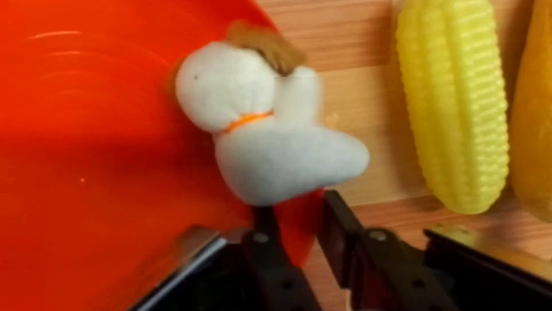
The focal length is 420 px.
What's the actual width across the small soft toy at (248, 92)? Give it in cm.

4.4 centimetres

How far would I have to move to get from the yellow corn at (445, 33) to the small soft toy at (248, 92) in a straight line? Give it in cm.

6.8 centimetres

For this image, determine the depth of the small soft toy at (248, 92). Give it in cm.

14.2 centimetres

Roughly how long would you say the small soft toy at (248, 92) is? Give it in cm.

6.2 centimetres

